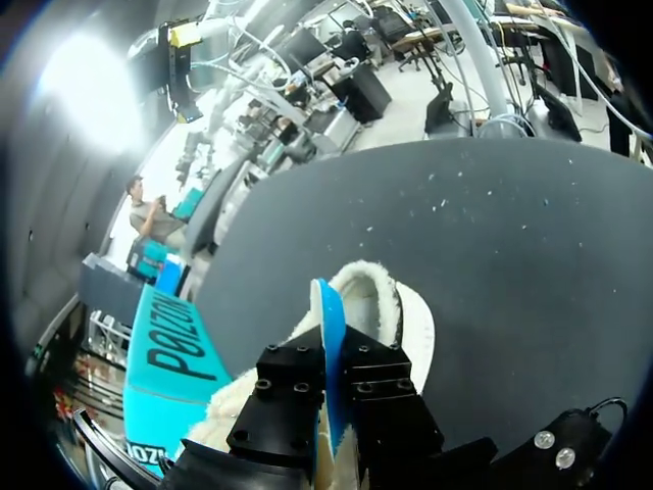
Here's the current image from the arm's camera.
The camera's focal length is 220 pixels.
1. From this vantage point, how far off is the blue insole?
9.7 centimetres
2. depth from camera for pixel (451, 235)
15.4 centimetres
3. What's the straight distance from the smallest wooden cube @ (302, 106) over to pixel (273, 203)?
no smallest wooden cube in view
